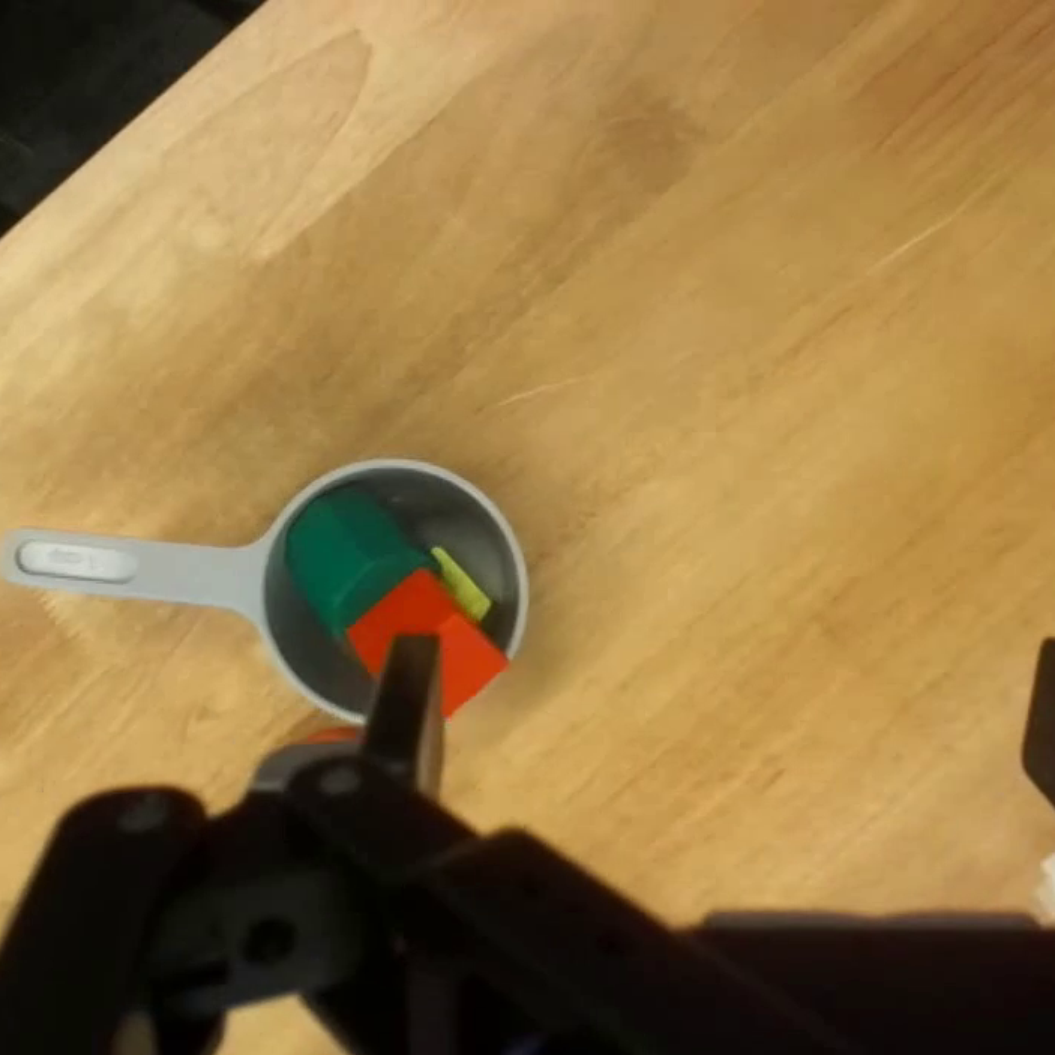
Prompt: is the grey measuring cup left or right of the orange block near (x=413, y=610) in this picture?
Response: left

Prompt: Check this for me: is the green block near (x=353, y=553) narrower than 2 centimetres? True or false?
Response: false

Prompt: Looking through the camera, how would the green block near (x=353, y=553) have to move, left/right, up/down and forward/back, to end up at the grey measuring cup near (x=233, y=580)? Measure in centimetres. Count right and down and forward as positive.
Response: (-4.0, 0.9, 1.3)

